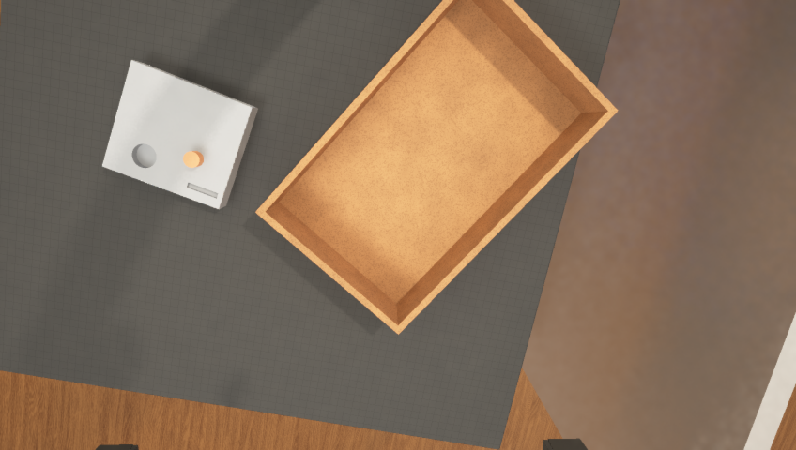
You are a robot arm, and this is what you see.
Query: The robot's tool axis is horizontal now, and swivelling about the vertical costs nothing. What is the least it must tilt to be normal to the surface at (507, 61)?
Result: 90 degrees
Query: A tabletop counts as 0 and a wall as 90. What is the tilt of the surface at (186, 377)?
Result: 0 degrees
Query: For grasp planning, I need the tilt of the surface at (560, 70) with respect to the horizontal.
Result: 90 degrees
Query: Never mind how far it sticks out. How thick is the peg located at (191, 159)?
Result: 0.6 in
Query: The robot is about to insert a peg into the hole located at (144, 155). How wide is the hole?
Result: 0.9 in
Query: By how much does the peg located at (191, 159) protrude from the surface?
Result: 0.4 in
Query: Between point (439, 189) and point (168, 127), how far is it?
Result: 10.9 in
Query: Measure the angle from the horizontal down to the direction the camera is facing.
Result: 78 degrees
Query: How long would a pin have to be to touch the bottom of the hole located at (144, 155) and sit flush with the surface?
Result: 0.4 in
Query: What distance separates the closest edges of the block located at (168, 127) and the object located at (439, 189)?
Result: 1.7 in
